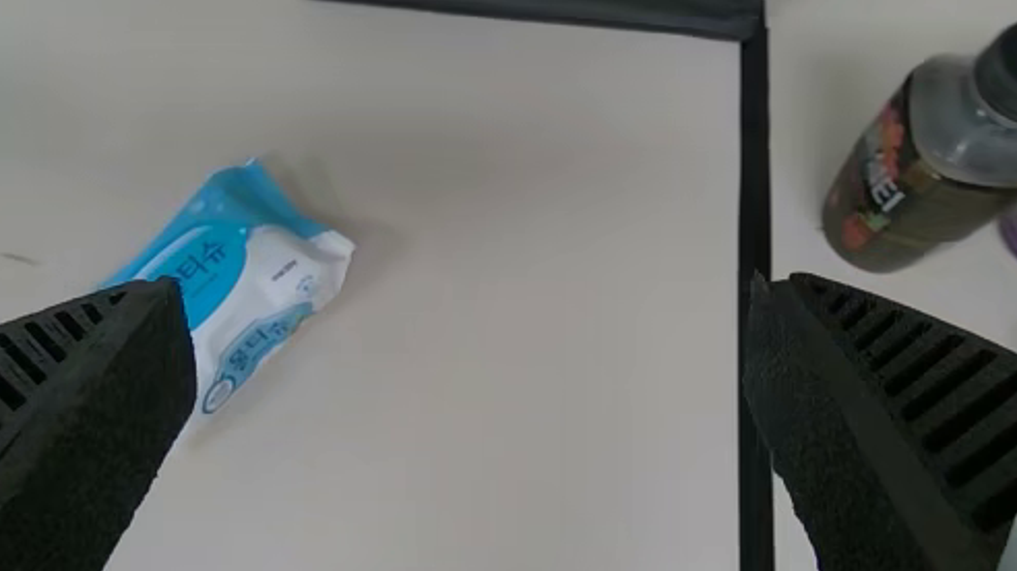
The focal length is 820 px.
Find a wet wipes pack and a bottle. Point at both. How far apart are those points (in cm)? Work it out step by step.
Wet wipes pack: pixel (253, 263), depth ≈ 39.9 cm
Bottle: pixel (962, 143), depth ≈ 35.0 cm
Gap across the image ≈ 32.8 cm
Depth gap = 39.9 - 35.0 = 4.9 cm
Distance = sqrt(gap across the image^2 + depth gap^2) = sqrt(32.8^2 + 4.9^2) = 33.2 cm
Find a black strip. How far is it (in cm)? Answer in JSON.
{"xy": [755, 187], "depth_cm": 48.4}
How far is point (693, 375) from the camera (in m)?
0.44
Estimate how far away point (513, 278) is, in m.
0.46
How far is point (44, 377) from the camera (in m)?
0.09
